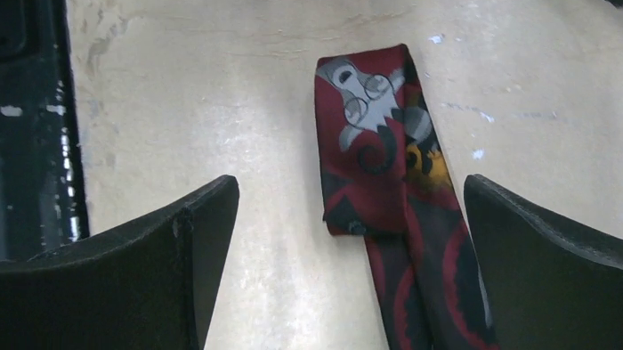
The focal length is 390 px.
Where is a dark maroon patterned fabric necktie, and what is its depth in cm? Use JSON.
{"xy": [390, 200], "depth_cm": 17.7}
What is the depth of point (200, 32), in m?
0.239
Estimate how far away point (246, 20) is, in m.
0.238
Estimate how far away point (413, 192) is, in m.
0.202
